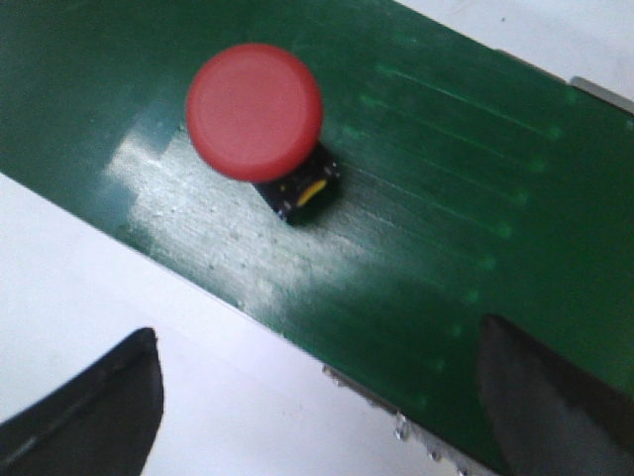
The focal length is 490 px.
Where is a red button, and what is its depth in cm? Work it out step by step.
Position in the image: (254, 99)
Endpoints: (254, 44), (254, 181)
Span in the image = 181 − 44 = 137 px
True span ≈ 4.1 cm
Distance from the camera = focal length × true span ÷ span in the image = 490 × 4.1 ÷ 137 = 14.7 cm
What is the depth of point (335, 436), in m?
0.26
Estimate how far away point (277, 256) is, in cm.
20.3
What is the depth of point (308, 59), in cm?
21.2
